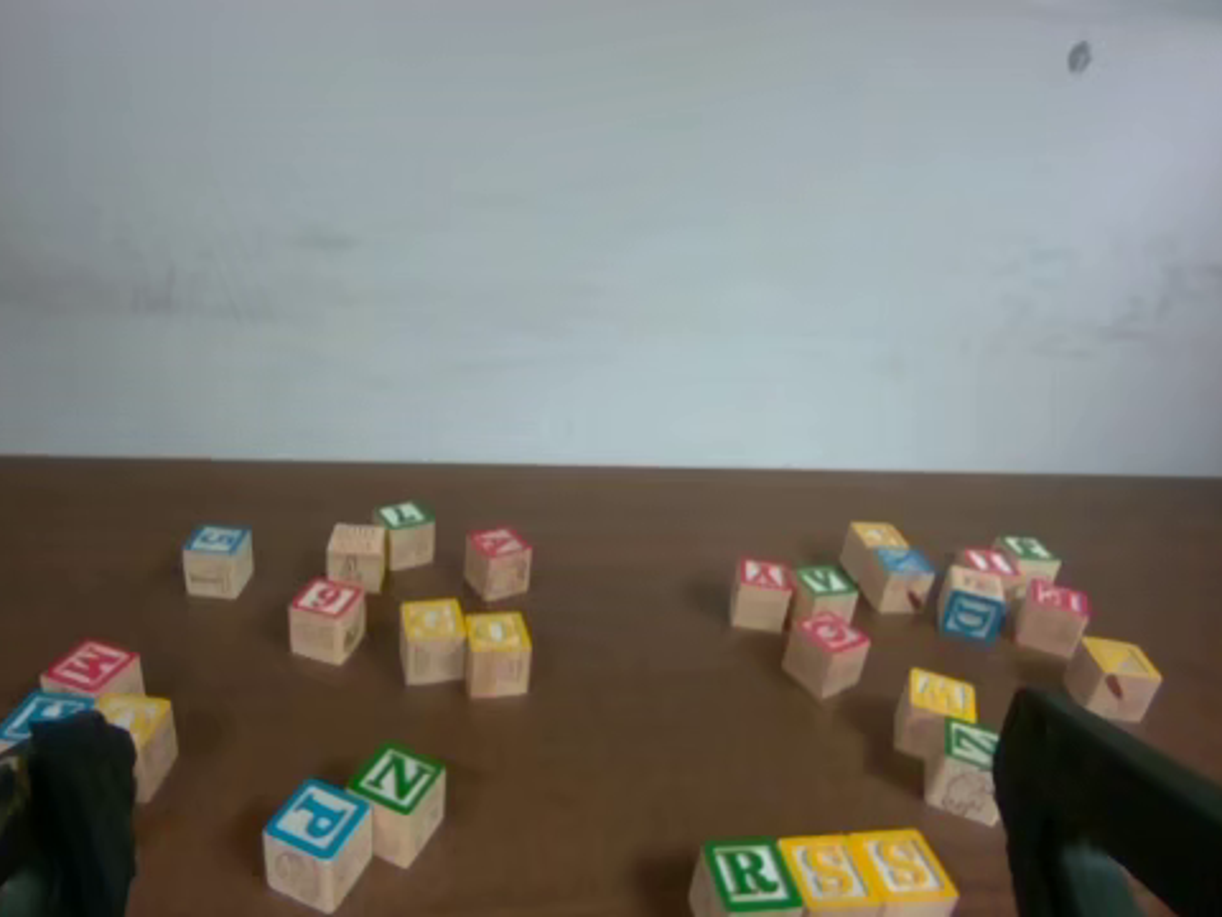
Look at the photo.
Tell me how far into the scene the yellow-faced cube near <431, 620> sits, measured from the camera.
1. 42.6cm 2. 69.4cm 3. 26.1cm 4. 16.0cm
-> 1
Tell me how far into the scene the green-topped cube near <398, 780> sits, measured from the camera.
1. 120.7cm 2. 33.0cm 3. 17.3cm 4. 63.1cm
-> 2
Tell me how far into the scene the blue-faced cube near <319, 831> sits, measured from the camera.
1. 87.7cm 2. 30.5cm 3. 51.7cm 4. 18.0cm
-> 2
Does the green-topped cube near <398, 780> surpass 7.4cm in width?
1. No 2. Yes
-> 1
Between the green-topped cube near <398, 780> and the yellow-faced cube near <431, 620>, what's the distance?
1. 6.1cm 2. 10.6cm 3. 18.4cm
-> 2
